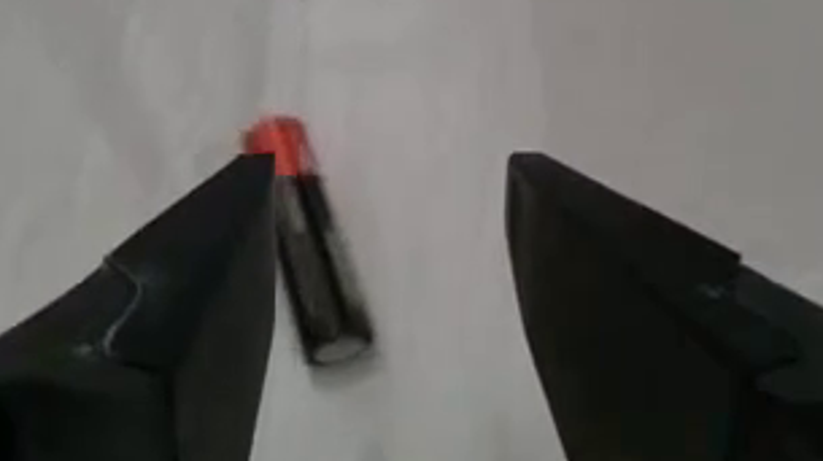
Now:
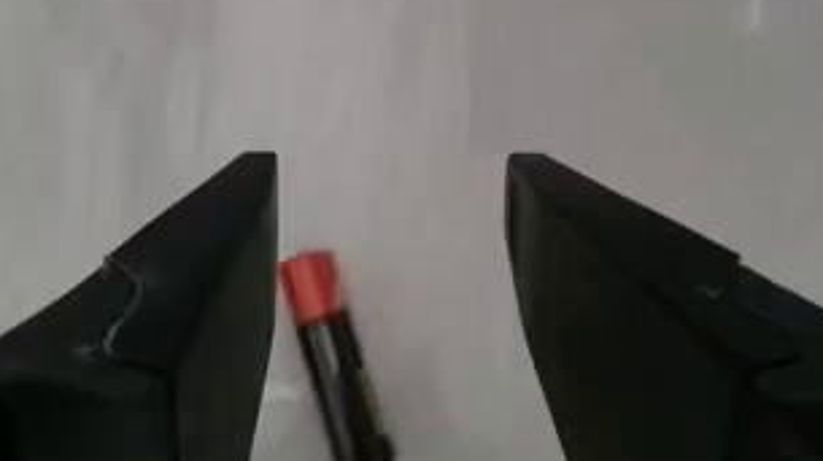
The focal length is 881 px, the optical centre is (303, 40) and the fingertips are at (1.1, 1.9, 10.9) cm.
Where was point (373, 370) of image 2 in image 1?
[349, 243]
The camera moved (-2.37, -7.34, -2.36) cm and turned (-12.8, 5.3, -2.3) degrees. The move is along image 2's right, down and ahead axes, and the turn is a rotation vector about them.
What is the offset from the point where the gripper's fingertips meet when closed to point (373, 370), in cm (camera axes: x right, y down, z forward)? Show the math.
Same point in image 1: (349, 243)
Lens distortion: small
Without the rotation = (349, 243) rotated by (12.8, -5.3, 2.3) degrees = (263, 43)
Shift in y = 43 - 370 = -327 px
Pixels from centre = 43 - 40 = 3 px
Depth = (focal length * move down - pixels from centre * move ahead) / shift = (881 * (-7.34) - 3 * (-2.36)) / (-327) = (-6466.54 - (-7.08)) / (-327) = -6459.46 / (-327) = 19.8 cm
Right of the camera = (x - centre x) * depth / focal length = (373 - 303) * 19.8 / 881 = 1.6 cm
Down from the camera = (y - centre y) * depth / focal length = (370 - 40) * 19.8 / 881 = 7.4 cm
From the fingertips = (right, down, depth) - fingertips = (1.6, 7.4, 19.8) - (1.1, 1.9, 10.9) = (0.5, 5.5, 8.9) cm
Would closing now pinch that exact spot? no
